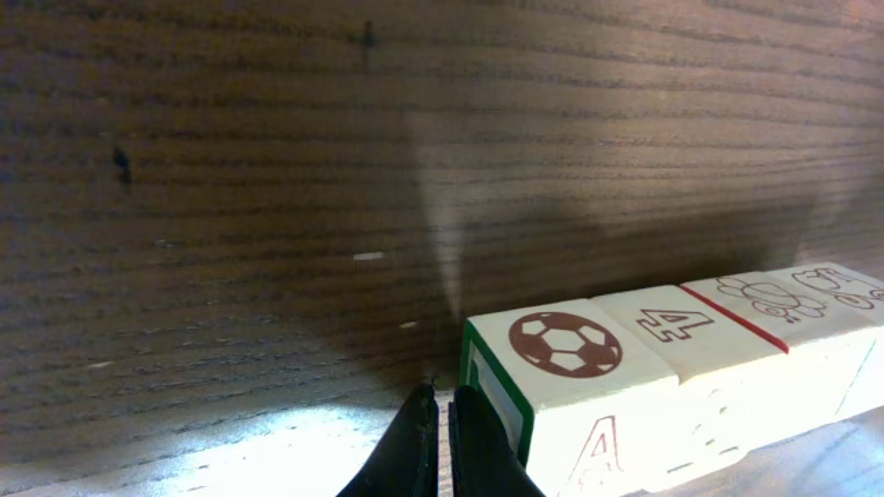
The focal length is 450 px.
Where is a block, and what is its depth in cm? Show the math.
Pixel: (578, 385)
Endpoints: (488, 397), (670, 397)
Span in pixels = 670 - 488 = 182 px
Real span ≈ 3.3 cm
Distance from the camera = focal length * real span / span in pixels = 450 * 3.3 / 182 = 8.2 cm
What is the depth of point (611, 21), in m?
0.084
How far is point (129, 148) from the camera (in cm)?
6.0
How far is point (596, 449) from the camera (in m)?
0.080
